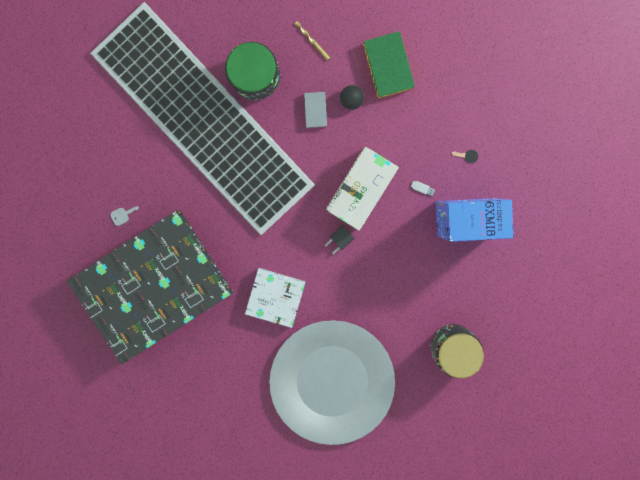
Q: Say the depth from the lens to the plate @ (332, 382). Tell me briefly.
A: Looks like 1.82 meters.
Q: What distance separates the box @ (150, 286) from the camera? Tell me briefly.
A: 1.76 meters.
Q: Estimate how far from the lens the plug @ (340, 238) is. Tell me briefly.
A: It's 1.79 meters away.
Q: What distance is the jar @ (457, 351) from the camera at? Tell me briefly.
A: About 1.71 meters.
